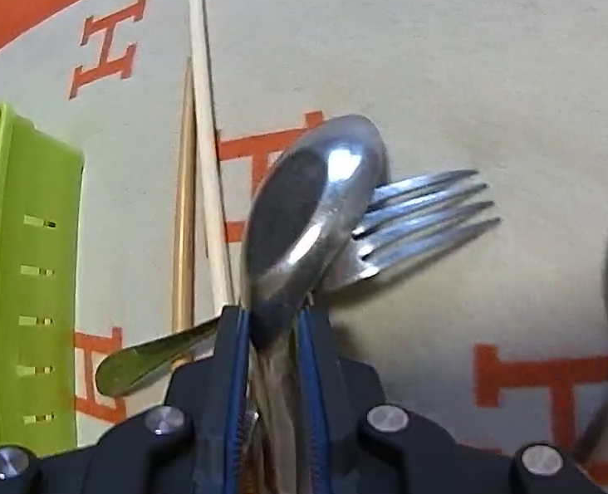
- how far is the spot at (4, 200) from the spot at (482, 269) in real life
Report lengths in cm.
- roughly 16.8cm
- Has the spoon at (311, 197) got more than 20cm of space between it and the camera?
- no
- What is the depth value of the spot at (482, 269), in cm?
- 12.8cm or so.
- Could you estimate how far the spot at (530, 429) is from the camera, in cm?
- The camera is 11.7cm from the spot at (530, 429).
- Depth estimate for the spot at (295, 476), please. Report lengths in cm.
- 14.4cm from the camera.
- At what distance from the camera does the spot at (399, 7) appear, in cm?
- I'd say 14.5cm.
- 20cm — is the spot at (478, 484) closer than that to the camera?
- yes
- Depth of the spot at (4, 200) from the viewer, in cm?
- Its depth is about 17.1cm.
